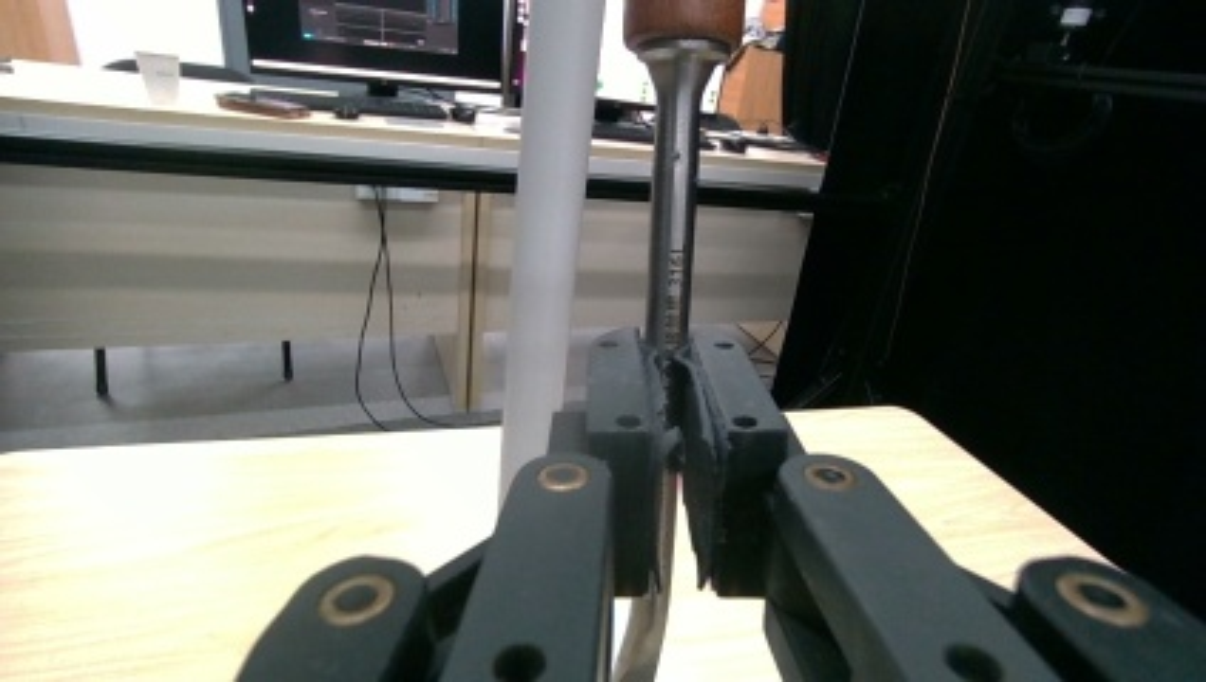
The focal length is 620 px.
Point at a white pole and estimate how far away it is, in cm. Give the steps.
Pixel: (553, 214)
Edges: (517, 250), (577, 254)
Apparent size = √((577 − 517)² + (254 − 250)²) = 60 px
True size ≈ 1.7 cm
Depth = focal length × true size ÷ apparent size = 620 × 1.7 ÷ 60 = 17.6 cm
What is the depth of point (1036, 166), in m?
1.162
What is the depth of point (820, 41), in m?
1.804
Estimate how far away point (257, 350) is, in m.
1.832
